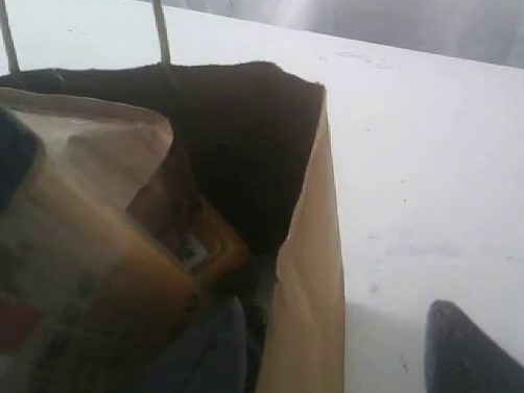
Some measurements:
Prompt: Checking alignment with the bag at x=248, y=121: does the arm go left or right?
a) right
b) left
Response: b

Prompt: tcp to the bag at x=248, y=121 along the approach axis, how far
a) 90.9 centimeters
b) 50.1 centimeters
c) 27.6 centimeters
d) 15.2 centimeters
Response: d

